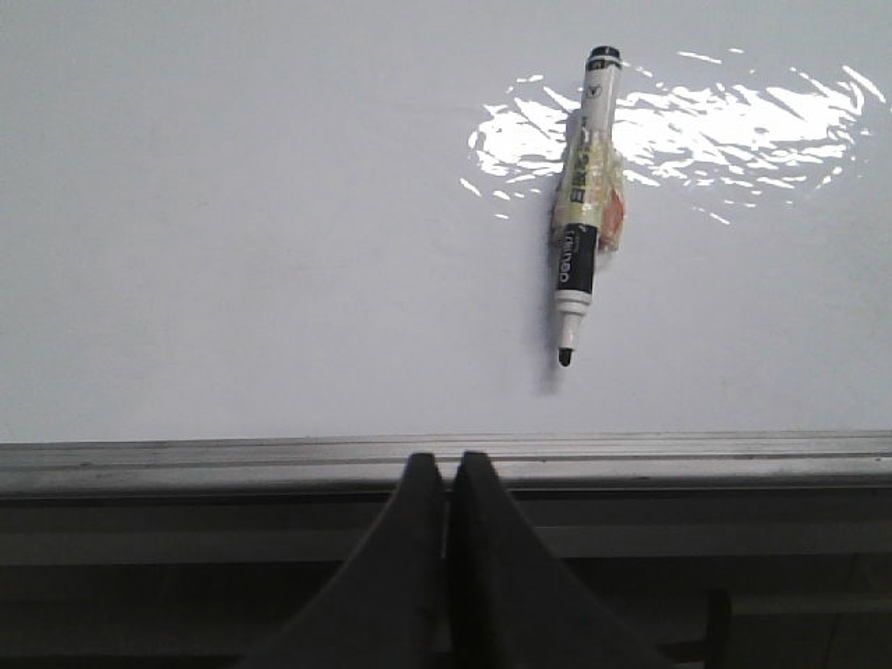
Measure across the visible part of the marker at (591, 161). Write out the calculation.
Physical size ≈ 11.8 cm
Opposite edges: (559, 325), (614, 47)
Size in pixels = √((614 − 559)² + (325 − 47)²) = 283 px
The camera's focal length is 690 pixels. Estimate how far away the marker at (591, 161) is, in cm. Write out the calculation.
Depth = focal length × physical size ÷ size in pixels = 690 × 11.8 ÷ 283 = 28.8 cm
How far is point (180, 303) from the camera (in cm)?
29.1
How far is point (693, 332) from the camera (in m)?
0.291
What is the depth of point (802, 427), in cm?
28.3
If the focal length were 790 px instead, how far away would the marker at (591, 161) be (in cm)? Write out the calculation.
Depth = focal length × physical size ÷ size in pixels = 790 × 11.8 ÷ 283 = 32.9 cm
